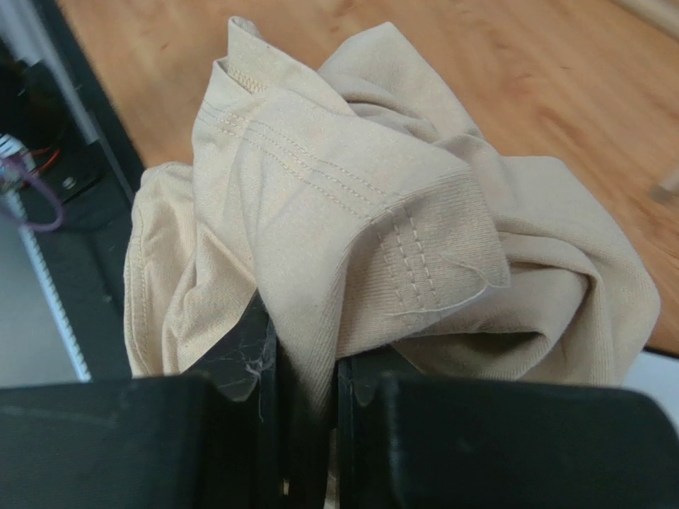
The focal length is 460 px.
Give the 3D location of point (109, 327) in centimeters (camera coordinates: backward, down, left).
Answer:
(-46.2, 7.6, 23.9)

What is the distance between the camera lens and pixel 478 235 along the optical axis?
0.10m

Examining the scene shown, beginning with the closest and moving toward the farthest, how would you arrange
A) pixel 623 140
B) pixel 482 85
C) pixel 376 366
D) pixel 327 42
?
pixel 376 366, pixel 623 140, pixel 482 85, pixel 327 42

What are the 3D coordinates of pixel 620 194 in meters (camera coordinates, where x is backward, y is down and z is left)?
(-0.409, -0.052, -0.246)

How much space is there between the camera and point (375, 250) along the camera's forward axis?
9.3 centimetres

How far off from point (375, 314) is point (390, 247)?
0.046 ft

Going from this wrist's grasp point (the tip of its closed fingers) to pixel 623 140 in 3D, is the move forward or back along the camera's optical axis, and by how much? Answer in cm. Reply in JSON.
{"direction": "forward", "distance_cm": 26.9}

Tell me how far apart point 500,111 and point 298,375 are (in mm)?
428

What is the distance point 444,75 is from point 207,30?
28.4 cm

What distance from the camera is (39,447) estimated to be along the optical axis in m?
0.03

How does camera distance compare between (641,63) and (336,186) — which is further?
(641,63)

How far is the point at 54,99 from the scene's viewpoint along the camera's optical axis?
516mm

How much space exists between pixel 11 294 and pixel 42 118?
20.1 cm

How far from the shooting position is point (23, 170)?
522 millimetres

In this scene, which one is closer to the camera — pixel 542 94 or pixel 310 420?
pixel 310 420

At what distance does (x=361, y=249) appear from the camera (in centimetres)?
9.2

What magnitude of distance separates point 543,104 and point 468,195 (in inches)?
15.88

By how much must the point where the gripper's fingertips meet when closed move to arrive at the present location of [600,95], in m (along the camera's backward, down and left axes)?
(-0.282, -0.165, -0.250)

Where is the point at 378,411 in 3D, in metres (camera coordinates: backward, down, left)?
(-0.035, 0.012, -0.003)

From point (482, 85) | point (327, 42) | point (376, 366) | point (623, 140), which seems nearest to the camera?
point (376, 366)

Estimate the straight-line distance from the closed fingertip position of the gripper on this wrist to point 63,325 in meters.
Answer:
0.44

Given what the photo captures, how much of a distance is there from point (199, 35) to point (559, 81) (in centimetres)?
39.9

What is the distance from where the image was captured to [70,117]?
1.734ft

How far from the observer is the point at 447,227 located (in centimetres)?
9.4

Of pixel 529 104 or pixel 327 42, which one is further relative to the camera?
pixel 327 42

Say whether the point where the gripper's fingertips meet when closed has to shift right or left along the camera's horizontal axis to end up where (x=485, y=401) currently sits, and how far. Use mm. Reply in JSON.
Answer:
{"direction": "right", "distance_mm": 19}

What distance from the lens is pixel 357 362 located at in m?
0.09
